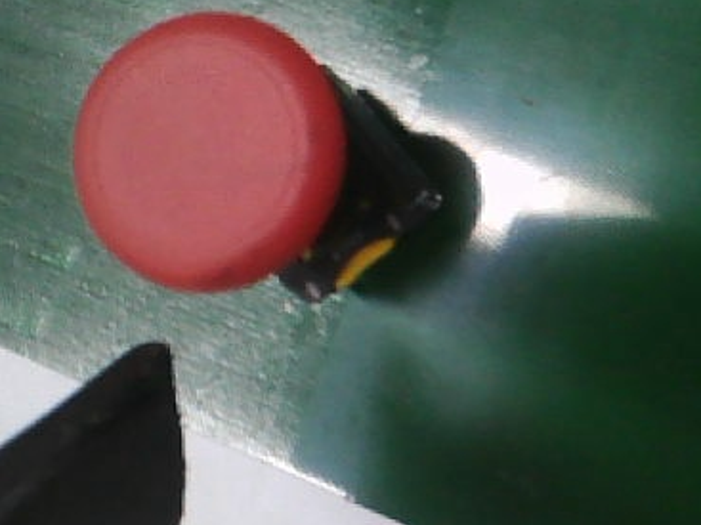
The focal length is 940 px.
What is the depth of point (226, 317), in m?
0.20
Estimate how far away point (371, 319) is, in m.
0.20
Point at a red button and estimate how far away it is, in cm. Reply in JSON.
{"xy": [209, 132], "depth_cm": 13.0}
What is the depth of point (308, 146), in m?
0.13
